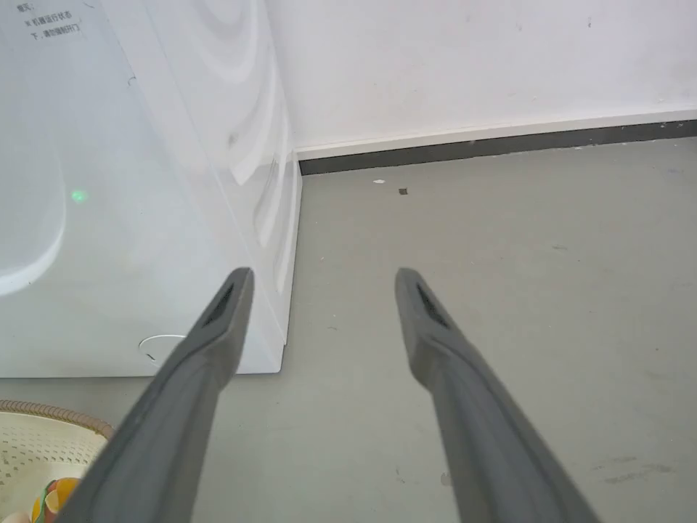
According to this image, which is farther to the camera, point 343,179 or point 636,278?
point 343,179

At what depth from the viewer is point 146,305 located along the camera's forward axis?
36.2cm

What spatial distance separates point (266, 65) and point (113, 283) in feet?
1.362

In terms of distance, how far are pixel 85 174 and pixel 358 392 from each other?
403 millimetres

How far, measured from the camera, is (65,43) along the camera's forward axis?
0.179 meters

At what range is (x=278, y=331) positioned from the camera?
0.479m

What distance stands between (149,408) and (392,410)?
0.451 metres

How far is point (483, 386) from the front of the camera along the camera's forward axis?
74mm

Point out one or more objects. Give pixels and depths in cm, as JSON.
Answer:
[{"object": "dark baseboard", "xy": [507, 145], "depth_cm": 81.0}, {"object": "white wall", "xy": [471, 58], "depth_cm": 67.6}]

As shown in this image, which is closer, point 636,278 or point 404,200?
point 636,278

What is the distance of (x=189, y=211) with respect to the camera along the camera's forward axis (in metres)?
0.270

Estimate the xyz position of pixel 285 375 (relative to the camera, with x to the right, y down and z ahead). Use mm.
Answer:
(-93, 166, 516)

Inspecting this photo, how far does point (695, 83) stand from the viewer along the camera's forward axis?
731 mm

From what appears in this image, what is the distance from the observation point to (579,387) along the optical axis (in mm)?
471

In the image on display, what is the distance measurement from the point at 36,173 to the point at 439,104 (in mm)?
692

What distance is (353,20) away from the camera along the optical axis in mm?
621

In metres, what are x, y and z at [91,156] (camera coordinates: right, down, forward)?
(-0.179, -0.073, 0.230)

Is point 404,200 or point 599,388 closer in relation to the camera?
point 599,388
